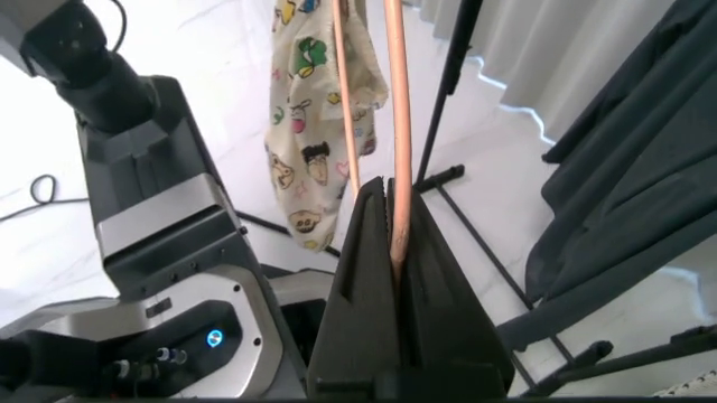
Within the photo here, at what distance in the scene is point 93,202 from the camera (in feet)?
1.43

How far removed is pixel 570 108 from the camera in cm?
132.1

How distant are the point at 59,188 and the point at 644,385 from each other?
1937 millimetres

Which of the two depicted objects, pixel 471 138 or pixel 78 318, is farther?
pixel 471 138

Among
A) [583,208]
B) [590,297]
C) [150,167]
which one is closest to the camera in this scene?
[150,167]

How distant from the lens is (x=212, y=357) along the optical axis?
35.7 cm

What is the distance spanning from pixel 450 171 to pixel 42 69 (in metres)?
1.18

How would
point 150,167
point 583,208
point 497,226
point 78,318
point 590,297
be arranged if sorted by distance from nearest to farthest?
point 78,318 < point 150,167 < point 590,297 < point 583,208 < point 497,226

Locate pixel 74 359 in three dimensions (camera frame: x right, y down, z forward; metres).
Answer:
(-0.207, 0.116, 0.262)

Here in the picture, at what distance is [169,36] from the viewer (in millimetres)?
1790

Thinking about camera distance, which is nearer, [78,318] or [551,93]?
[78,318]

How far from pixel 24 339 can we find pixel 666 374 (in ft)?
4.53

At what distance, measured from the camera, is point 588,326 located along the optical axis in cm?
108.5

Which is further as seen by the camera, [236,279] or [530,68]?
[530,68]

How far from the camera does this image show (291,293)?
0.86m

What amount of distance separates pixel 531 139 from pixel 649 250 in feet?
3.72

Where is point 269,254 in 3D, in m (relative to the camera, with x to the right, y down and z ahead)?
(-0.283, 0.171, 1.183)

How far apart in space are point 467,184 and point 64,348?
1.27 meters

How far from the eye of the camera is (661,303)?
111.7 cm

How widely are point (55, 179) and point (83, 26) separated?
1234mm

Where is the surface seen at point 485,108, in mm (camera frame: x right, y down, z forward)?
(559, -408, 1555)

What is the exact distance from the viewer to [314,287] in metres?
0.87

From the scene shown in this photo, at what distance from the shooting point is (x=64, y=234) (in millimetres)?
1176
